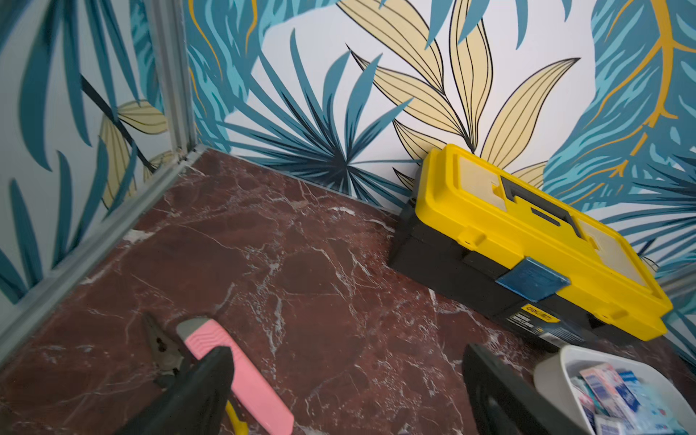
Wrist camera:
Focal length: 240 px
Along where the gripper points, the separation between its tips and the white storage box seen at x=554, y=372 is 6.0 inches.
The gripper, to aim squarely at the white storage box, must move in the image down.
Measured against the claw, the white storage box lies right.
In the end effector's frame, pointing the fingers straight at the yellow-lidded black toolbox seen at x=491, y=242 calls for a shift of 7.4 inches right and 3.3 inches down.
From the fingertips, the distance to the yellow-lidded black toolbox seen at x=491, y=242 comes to 11.4 inches.
